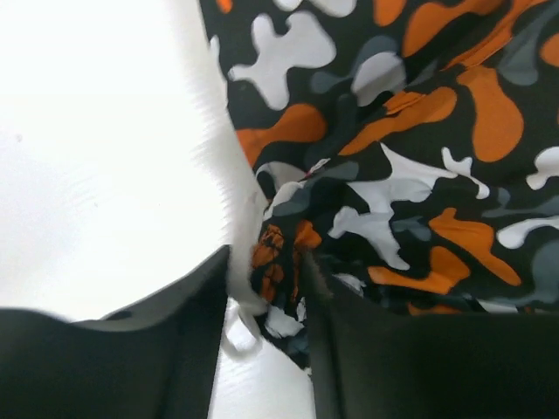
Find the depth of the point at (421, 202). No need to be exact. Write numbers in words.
Seven inches.

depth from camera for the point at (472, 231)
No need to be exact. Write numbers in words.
Seven inches.

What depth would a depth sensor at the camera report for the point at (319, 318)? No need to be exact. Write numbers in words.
Three inches.

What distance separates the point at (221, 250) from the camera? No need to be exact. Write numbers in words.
Five inches.

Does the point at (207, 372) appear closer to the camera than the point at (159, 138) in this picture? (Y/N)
Y.

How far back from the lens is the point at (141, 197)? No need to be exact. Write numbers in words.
Eight inches.

